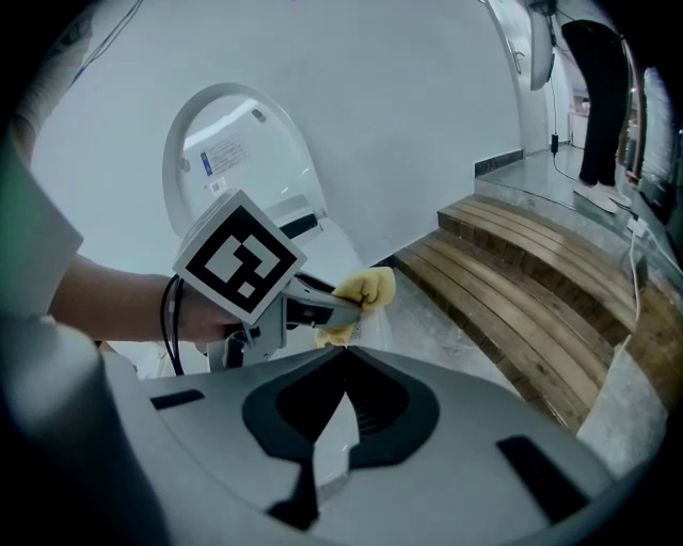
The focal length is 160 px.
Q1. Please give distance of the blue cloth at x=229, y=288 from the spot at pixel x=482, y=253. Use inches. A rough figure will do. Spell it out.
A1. No blue cloth in view.

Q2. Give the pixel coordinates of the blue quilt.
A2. No blue quilt in this image.

Q3. Tell me the distance from the camera to the raised lid. Use inches. A rough figure will do. Spell it out.
A3. Thirteen inches.

Q4. What's the distance to the spot at pixel x=286, y=207 from the camera position in inches? A rough figure will do. Spell it out.
A4. Seventeen inches.

